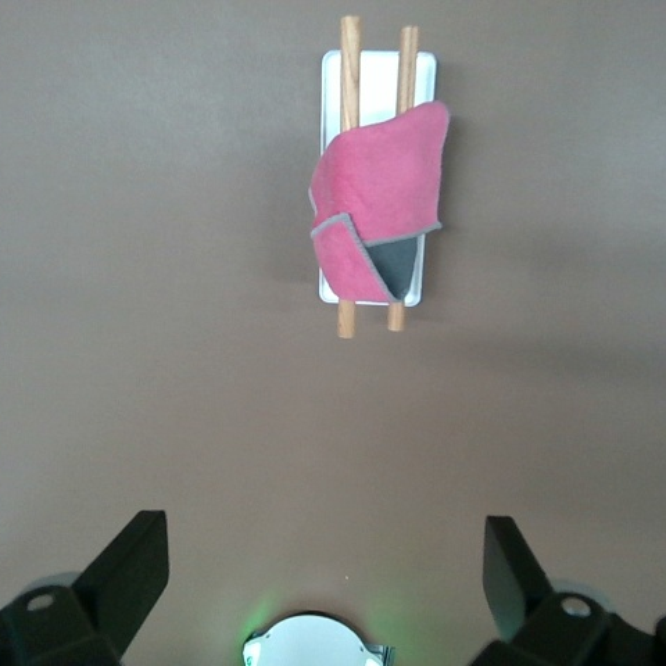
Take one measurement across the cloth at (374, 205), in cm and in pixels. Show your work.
Real span ≈ 13.6 cm
Endpoints: (368, 300), (381, 123)
Span in the image = √((381 − 368)² + (300 − 123)²) = 177 px
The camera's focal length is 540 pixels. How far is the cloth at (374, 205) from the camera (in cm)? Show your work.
Depth = focal length × real span / span in the image = 540 × 13.6 / 177 = 41.5 cm
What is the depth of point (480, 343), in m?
0.582
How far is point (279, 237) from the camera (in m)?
0.561
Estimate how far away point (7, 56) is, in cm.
52.1
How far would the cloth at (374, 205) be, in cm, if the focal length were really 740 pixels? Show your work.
Depth = focal length × real span / span in the image = 740 × 13.6 / 177 = 56.9 cm
